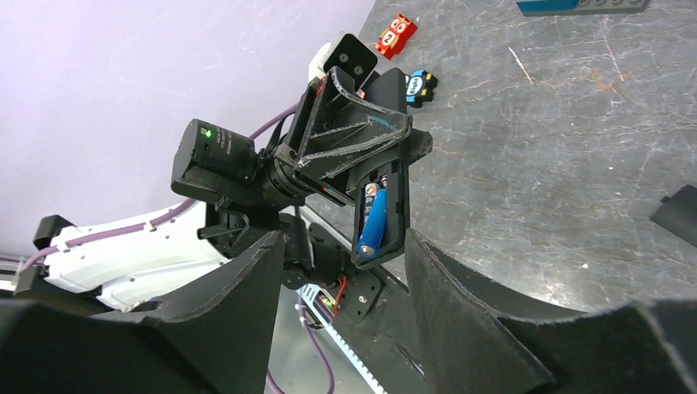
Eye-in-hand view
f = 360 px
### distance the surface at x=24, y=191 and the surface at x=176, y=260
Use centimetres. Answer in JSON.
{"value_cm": 37.7}

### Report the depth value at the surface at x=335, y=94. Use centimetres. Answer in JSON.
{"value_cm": 28.0}

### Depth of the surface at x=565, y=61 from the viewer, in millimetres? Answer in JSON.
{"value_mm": 395}

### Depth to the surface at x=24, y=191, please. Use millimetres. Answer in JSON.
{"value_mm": 560}

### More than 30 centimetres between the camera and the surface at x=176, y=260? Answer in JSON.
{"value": true}

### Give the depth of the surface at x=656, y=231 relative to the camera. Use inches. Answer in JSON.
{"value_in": 11.7}

